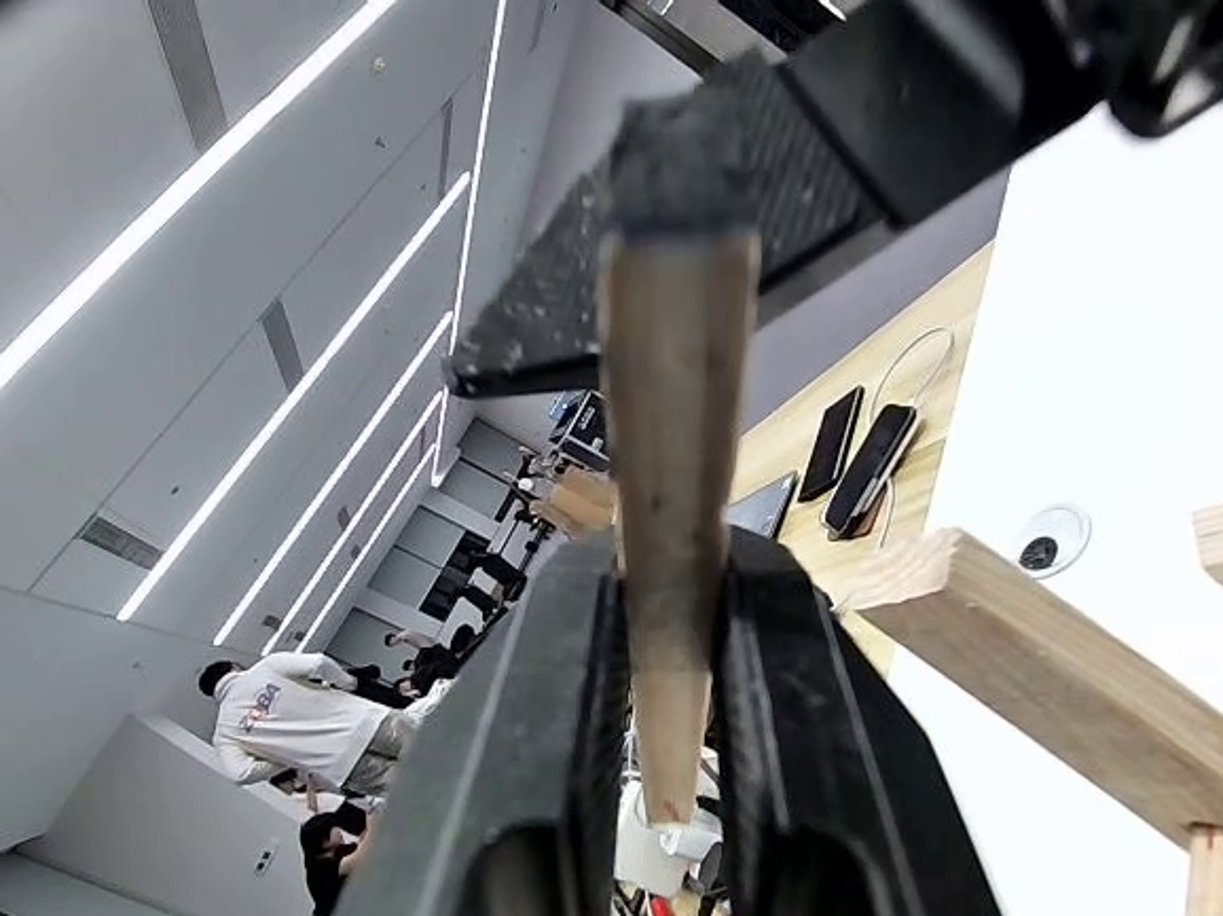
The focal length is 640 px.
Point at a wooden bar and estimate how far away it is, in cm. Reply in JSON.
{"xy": [1023, 650], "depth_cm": 15.1}
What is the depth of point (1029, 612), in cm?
15.1
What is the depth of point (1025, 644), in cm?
15.0
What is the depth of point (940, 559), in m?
0.15
